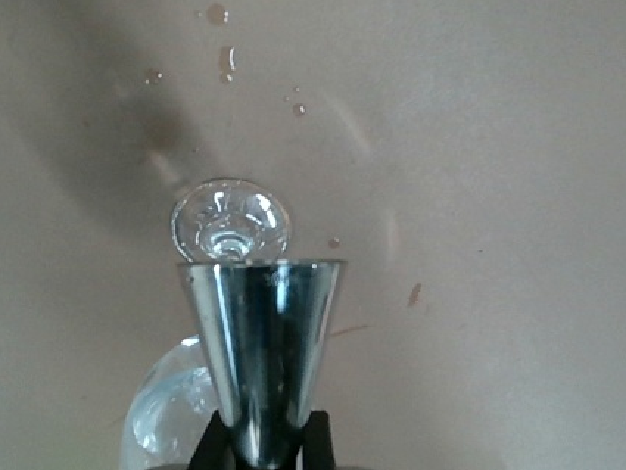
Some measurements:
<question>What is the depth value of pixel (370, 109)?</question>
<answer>about 0.298 meters</answer>
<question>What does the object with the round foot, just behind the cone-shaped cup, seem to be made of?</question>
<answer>Clear glass or plastic</answer>
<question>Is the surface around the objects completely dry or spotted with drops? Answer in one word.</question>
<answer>Spotted</answer>
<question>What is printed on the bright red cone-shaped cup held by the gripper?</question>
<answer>The cone-shaped cup isn't red; it is shiny silver, and no printing can be seen on it.</answer>
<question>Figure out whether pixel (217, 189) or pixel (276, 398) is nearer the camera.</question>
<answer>pixel (276, 398)</answer>
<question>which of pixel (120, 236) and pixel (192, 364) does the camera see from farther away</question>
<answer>pixel (120, 236)</answer>
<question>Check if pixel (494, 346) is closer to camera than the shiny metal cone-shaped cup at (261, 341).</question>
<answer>no</answer>
